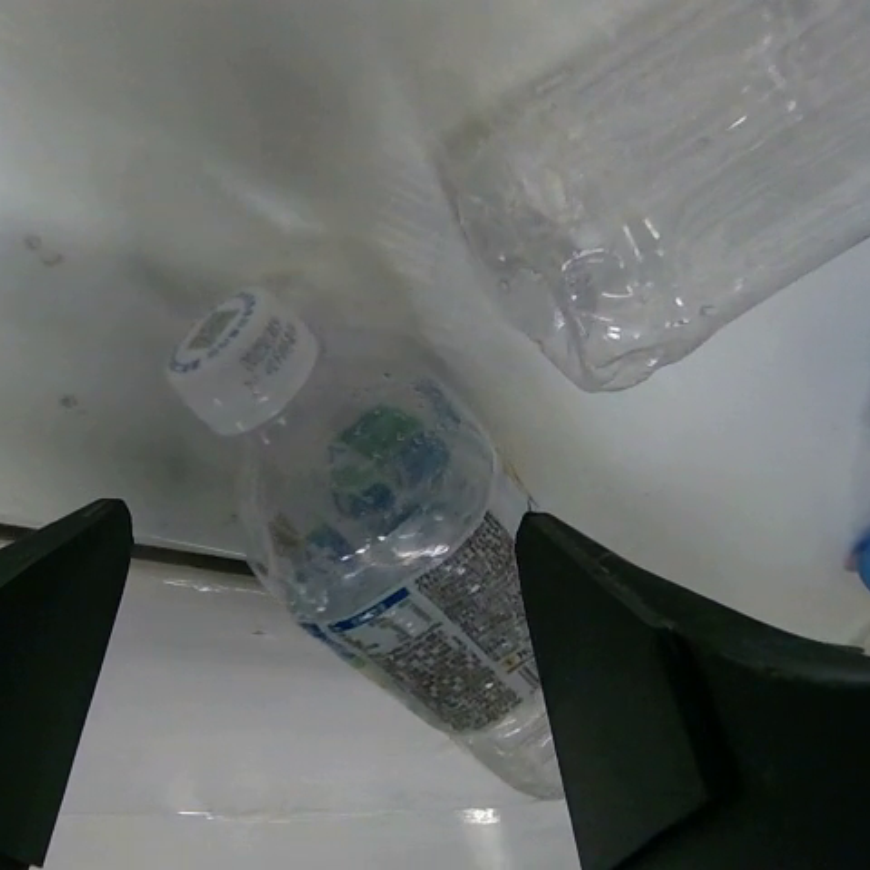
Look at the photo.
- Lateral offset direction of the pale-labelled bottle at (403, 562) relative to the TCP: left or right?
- Right.
